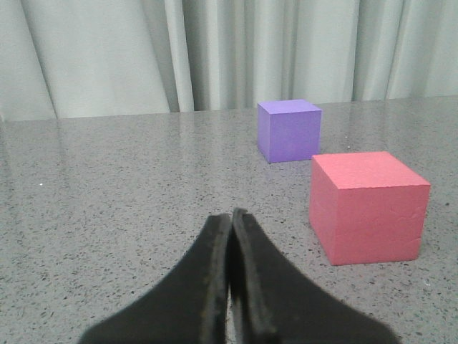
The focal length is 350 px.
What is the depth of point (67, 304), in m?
0.22
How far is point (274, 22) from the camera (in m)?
0.62
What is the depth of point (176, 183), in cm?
36.7
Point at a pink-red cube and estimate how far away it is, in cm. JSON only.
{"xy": [366, 206], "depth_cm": 22.6}
